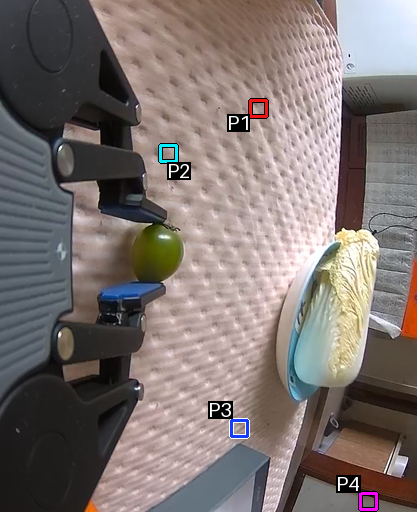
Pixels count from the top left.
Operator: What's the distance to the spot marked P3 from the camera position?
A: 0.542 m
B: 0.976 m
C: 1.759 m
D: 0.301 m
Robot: D
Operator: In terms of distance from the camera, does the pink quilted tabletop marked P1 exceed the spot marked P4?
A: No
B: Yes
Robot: A
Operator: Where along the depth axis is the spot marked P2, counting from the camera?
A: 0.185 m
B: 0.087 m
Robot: A
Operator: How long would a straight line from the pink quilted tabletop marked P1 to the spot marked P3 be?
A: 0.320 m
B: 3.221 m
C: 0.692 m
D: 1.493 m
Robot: A
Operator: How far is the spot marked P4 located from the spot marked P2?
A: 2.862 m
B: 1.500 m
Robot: A
